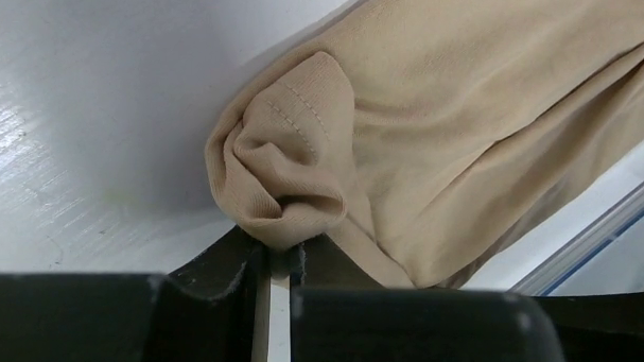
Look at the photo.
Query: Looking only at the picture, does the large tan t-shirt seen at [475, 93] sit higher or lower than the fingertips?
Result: higher
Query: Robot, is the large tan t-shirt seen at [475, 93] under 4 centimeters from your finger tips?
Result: no
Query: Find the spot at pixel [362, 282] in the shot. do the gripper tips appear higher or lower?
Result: higher
